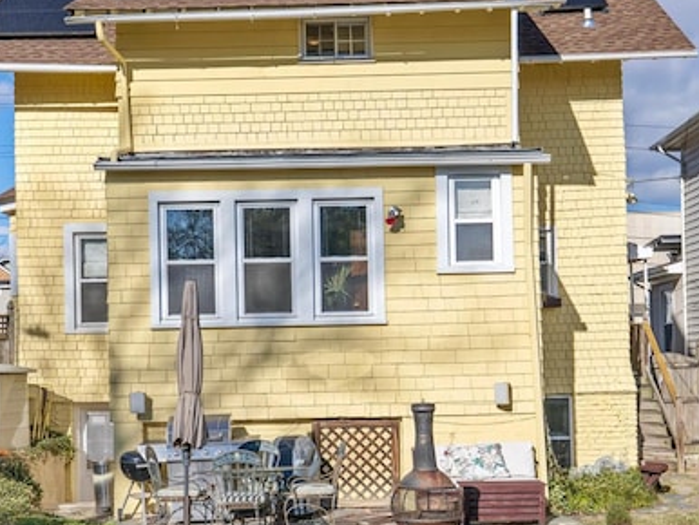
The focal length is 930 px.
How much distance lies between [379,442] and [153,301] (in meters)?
3.42

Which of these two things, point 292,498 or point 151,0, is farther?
point 151,0

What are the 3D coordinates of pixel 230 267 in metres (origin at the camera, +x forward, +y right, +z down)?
(11.84, -1.52, 0.06)

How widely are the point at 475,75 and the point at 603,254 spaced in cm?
343

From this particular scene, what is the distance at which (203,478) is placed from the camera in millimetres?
10155

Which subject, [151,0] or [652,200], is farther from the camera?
[652,200]

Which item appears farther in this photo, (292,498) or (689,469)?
(689,469)

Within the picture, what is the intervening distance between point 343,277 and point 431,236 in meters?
1.26

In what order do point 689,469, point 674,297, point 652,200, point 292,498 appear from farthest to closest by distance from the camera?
point 652,200
point 674,297
point 689,469
point 292,498

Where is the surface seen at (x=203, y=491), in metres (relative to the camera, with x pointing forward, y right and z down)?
(9.86, -1.56, 2.46)

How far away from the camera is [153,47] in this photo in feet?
40.4

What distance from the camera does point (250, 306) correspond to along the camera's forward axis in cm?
1190

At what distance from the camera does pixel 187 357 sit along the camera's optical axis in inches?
389

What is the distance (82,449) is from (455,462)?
6241mm

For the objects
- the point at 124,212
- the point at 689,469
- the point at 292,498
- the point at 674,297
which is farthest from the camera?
the point at 674,297

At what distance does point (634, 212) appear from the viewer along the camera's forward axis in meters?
42.1

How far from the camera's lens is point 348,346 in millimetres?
11822

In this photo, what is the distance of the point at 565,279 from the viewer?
13752 millimetres

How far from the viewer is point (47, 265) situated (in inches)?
568

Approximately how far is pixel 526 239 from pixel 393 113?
8.04ft

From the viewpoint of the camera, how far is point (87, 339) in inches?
565

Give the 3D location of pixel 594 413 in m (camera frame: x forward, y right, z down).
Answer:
(13.57, 3.59, 2.21)

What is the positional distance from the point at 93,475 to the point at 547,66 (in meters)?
9.18
